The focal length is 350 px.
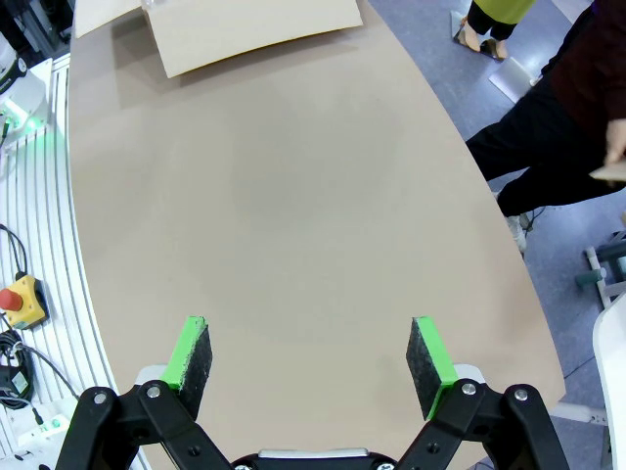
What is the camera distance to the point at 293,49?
531 mm

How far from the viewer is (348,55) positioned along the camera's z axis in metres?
0.529

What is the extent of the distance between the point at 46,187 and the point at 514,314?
0.897 m

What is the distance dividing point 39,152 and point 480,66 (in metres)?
2.058

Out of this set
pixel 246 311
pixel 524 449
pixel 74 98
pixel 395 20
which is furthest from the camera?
pixel 395 20

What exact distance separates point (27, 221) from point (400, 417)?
777mm

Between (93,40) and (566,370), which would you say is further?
(566,370)

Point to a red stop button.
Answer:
(8, 300)

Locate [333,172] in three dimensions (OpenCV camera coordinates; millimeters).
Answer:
(27, -94, 480)

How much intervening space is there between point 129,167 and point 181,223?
12.6cm

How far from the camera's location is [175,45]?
0.436m

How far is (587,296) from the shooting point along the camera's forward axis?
134.6 centimetres

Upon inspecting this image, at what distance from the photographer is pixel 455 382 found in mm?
95

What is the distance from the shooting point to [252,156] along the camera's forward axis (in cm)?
46.8

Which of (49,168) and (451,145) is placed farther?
(49,168)

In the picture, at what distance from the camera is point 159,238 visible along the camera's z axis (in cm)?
43.8

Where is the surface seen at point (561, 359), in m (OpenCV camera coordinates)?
(1.121, 0.535, 1.252)

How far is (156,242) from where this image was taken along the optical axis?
17.19 inches
